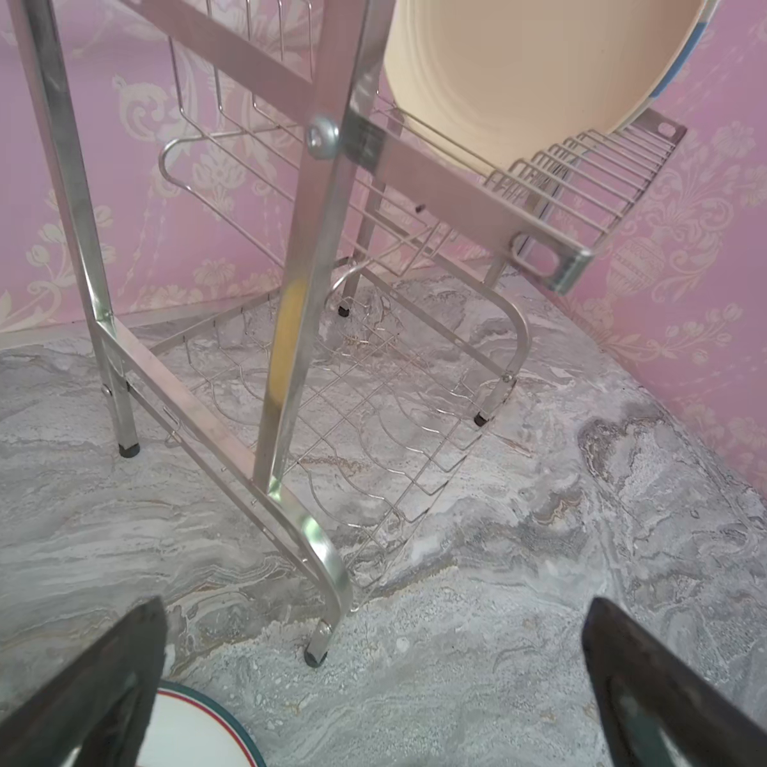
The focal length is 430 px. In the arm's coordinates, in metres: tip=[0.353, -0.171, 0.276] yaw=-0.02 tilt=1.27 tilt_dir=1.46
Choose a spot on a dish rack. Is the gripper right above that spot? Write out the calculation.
Dish rack: at (330, 411)
Going straight down, the gripper lands: below the picture
Gap right in the picture ≈ 0.031 m
Gap up in the picture ≈ 0.287 m
Picture right, in the arm's axes = (cos(yaw), sin(yaw)) = (cos(-0.02), sin(-0.02)) = (1.000, -0.020)
Picture up, in the arm's axes = (-sin(yaw), cos(yaw)) = (0.020, 1.000)
Move = gap right × picture right + gap up × picture up = 0.031 × (1.000, -0.020) + 0.287 × (0.020, 1.000) = (0.037, 0.286) m
Target = tip + move = (0.353, -0.171) + (0.037, 0.286) = (0.390, 0.115) m
Length of the move = √(0.037² + 0.286²) = 0.288 m
Lined up (within 0.02 m)? 0.288 ≥ 0.02, so no
